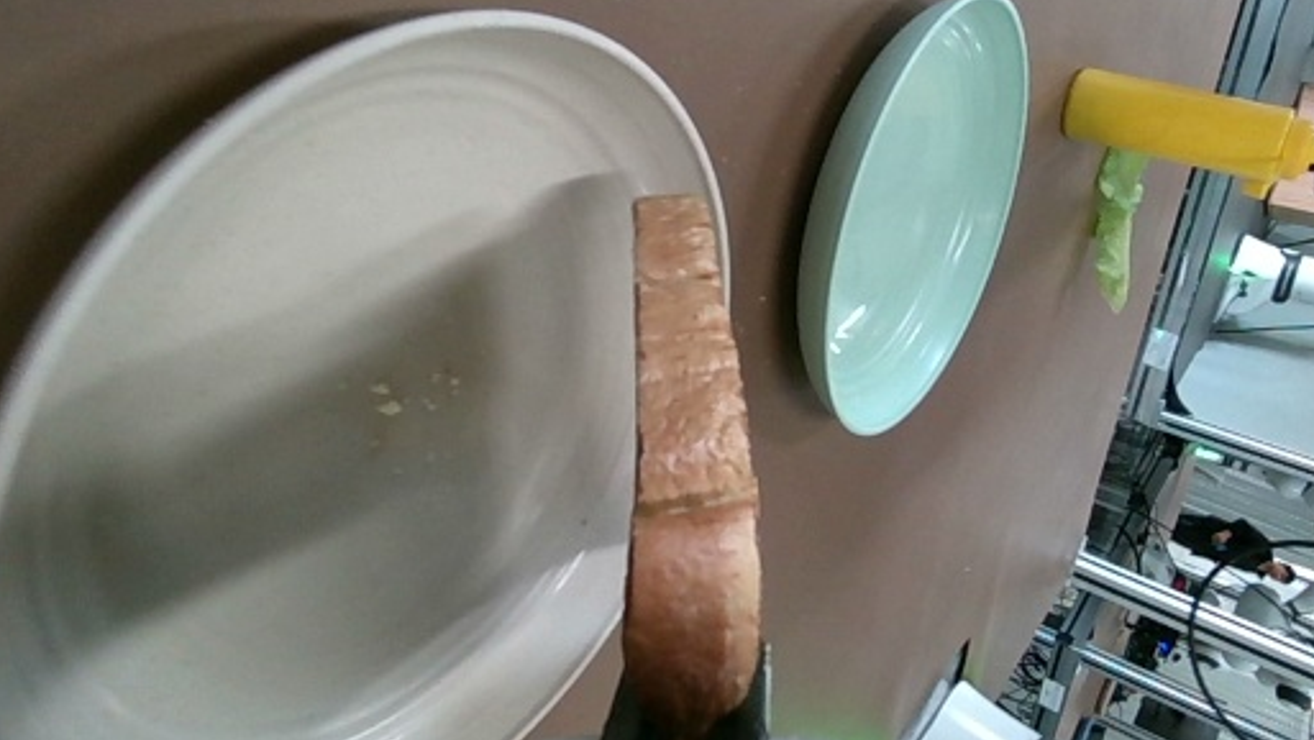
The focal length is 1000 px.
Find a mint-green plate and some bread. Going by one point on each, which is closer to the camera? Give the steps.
Mint-green plate: pixel (915, 188), depth ≈ 45.7 cm
Bread: pixel (692, 538), depth ≈ 14.1 cm
Comparison: 14.1 < 45.7
Closer to the camera: bread
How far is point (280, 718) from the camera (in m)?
0.221
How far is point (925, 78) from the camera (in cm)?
41.9
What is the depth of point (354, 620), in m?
0.235
